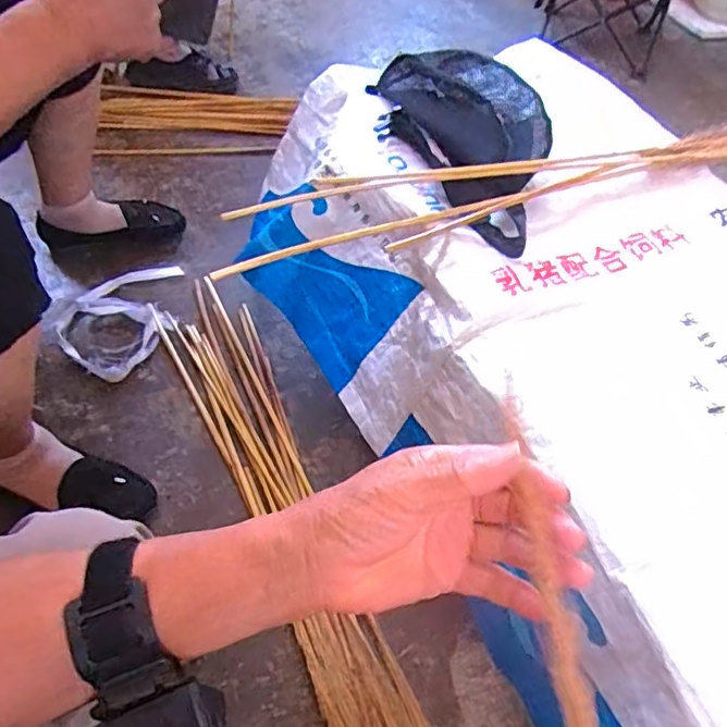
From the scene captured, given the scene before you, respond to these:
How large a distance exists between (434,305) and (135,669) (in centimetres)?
47.5

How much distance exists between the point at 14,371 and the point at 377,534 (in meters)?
0.411

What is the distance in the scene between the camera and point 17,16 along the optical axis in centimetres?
47.4

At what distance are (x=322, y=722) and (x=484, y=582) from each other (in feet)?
1.436

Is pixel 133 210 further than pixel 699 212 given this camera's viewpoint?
Yes

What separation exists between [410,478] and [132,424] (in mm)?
675

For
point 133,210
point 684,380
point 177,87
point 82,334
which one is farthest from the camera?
point 177,87

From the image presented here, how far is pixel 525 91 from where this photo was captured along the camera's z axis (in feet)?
2.554

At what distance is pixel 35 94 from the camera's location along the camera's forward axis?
1.652ft

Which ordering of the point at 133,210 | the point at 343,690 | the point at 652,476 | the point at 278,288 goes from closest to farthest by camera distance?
the point at 652,476 < the point at 343,690 < the point at 278,288 < the point at 133,210

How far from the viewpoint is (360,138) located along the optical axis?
81.8 centimetres

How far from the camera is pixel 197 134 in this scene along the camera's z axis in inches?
50.43

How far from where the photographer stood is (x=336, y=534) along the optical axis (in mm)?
284

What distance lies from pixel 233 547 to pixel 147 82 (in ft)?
4.342

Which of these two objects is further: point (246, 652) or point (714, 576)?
point (246, 652)

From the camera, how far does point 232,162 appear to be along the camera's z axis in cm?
124.4

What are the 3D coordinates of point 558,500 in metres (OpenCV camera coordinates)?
(0.095, 0.066, 0.296)

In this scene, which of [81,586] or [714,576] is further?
[714,576]

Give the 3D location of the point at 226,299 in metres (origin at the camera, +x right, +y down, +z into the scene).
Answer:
(-0.220, -0.102, 0.983)

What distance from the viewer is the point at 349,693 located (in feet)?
2.170

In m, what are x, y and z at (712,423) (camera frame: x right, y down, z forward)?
(0.327, 0.057, 0.573)

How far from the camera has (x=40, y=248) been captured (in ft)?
3.545

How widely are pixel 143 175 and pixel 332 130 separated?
0.509m
